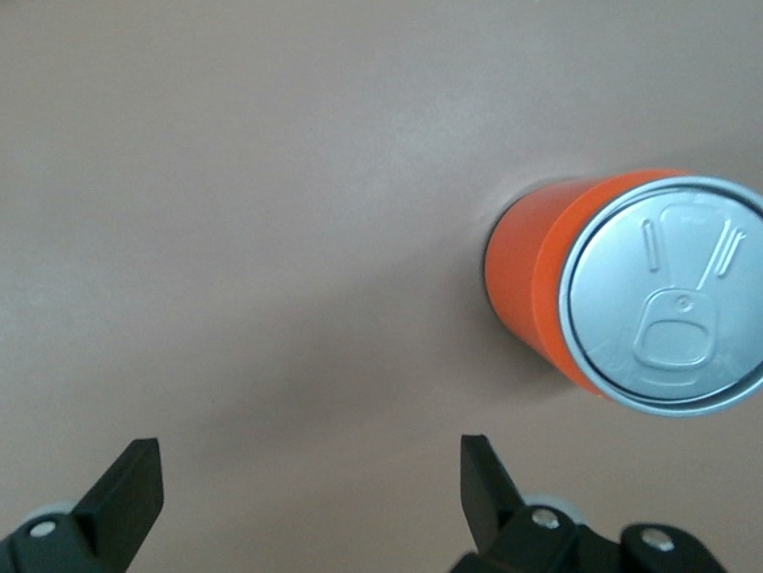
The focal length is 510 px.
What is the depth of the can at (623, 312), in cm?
37.0
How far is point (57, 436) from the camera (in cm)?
59.8
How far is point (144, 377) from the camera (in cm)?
58.4
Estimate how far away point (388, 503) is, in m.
0.581
